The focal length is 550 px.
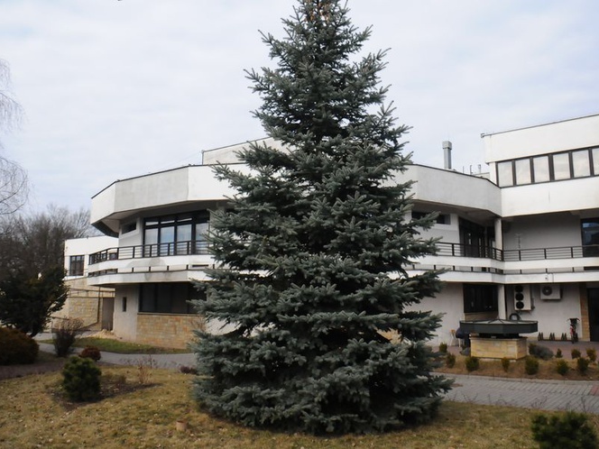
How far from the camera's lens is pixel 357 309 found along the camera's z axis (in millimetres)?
8463

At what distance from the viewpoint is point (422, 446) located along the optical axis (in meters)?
7.33

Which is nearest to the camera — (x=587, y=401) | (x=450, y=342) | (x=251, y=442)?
(x=251, y=442)

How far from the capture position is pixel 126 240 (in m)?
28.9

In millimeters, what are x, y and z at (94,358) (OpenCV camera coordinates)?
(-6348, 4142, 16951)

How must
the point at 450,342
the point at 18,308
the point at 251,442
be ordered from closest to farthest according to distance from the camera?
the point at 251,442 → the point at 18,308 → the point at 450,342

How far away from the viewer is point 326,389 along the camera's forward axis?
24.8 ft

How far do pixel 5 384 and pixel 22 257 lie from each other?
1771 inches

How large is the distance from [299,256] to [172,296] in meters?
19.6

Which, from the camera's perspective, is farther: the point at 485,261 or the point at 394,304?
the point at 485,261

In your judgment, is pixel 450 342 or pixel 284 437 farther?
pixel 450 342

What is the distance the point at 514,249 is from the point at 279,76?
24039 mm

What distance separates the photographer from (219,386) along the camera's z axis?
8.71 metres

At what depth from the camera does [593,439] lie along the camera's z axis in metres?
6.05

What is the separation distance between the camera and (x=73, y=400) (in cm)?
1022

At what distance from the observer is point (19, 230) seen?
4651 cm

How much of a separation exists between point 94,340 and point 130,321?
6.26 ft

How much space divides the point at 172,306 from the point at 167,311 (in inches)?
13.4

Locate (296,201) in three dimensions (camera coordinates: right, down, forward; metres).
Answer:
(-0.05, -0.37, 8.94)

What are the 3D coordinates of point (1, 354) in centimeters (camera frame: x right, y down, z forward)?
(-904, 395, 1656)

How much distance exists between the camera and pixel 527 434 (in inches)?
312

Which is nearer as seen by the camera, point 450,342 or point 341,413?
point 341,413

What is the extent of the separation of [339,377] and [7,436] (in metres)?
5.10
